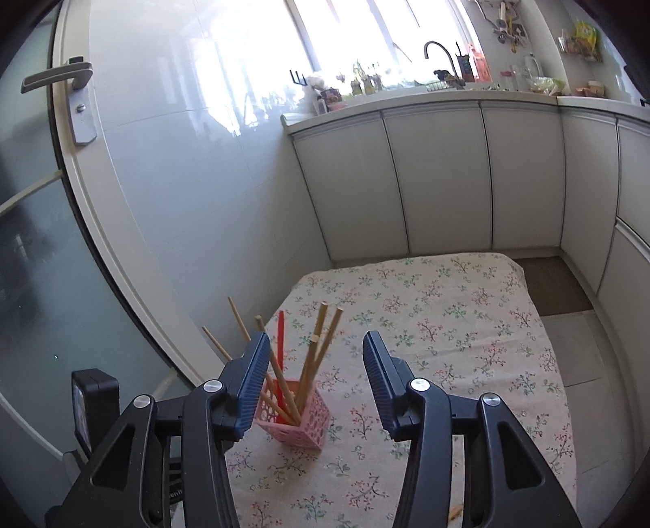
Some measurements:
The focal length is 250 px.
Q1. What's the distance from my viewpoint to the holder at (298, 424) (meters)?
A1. 0.277

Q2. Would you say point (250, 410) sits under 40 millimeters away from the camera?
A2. No

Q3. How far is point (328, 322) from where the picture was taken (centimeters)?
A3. 55.1

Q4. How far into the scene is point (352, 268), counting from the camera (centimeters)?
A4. 69.7

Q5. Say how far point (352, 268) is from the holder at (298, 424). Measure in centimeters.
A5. 48.4

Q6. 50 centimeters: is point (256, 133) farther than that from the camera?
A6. Yes

